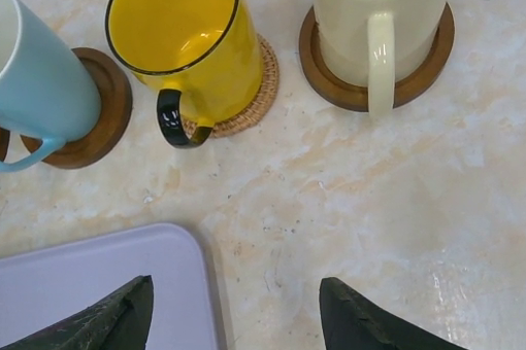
The distance from the fingertips to the cream cup at column 381, row 16 is 16.3 cm.
The distance from the fingertips to the yellow-orange cup at column 190, row 37 is 24.6 cm.
The distance from the fingertips to the blue-handled cup at column 9, row 68 is 20.4 cm.
The distance from the fingertips to the lighter woven coaster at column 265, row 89 is 20.7 cm.
